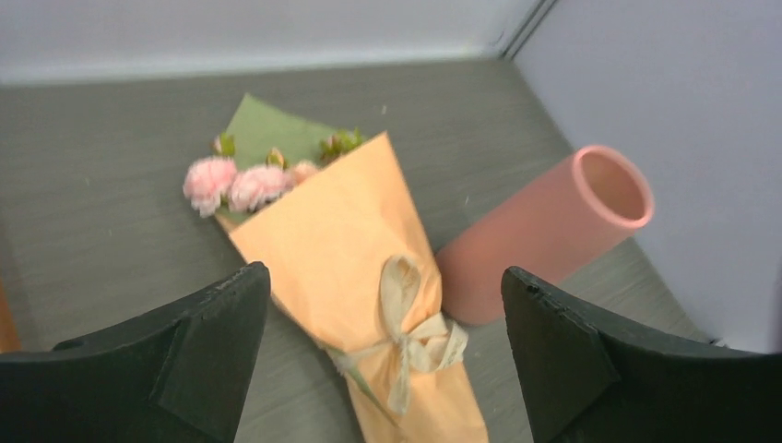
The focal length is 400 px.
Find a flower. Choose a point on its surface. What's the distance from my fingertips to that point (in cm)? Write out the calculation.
Where the fingertips would meet: pixel (384, 272), depth ~ 14.9 cm
Flower: pixel (210, 175), depth ~ 42.9 cm
Ahead = object depth - fingertip depth = 42.9 - 14.9 = 28.0 cm
Right of the fingertips ~ -19.2 cm
Down from the fingertips ~ -7.0 cm
Straight-line distance = sqrt(ahead**2 + right**2 + down**2) = sqrt(28.0**2 + (-19.2)**2 + (-7.0)**2) = 34.7 cm
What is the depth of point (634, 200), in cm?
37.2
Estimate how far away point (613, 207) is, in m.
0.389
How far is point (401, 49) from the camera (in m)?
0.761
